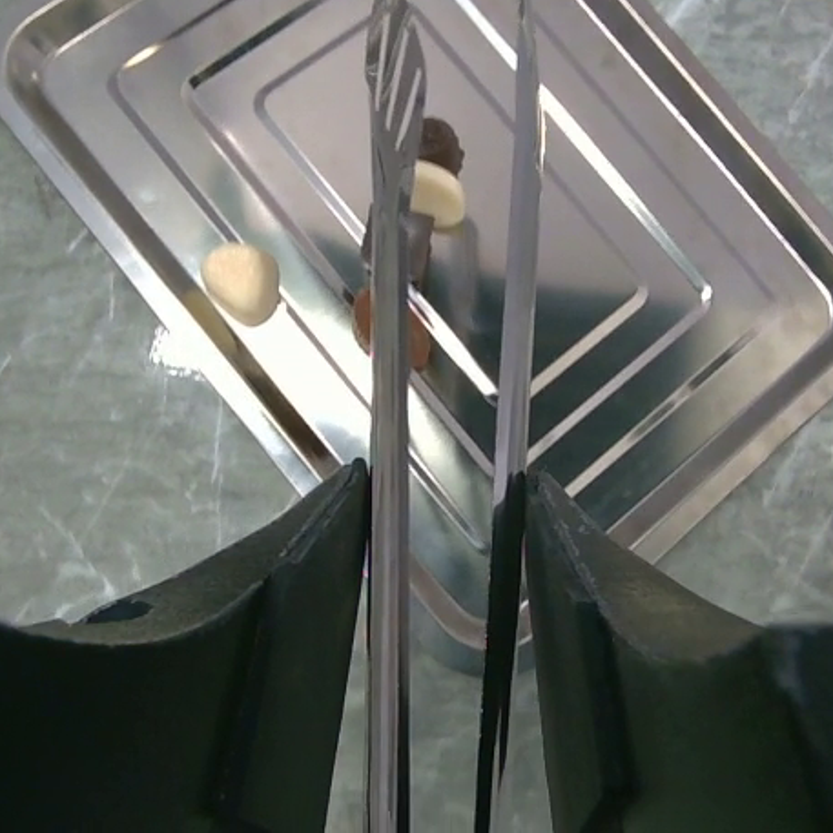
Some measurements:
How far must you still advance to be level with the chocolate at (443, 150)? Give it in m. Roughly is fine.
approximately 0.19 m
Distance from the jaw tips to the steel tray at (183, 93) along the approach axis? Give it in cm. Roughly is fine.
approximately 22 cm
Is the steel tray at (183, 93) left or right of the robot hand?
left
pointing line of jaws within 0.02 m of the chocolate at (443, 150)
no
